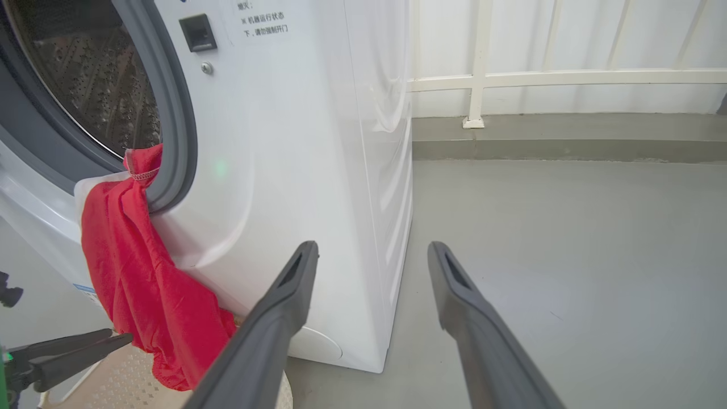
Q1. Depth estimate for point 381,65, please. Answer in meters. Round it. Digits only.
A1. 0.30

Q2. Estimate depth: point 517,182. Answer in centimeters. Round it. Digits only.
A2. 83

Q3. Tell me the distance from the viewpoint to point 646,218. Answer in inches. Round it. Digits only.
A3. 25

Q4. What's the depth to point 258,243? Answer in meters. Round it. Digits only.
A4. 0.29

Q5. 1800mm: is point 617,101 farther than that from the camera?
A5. No

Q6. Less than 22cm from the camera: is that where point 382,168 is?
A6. No

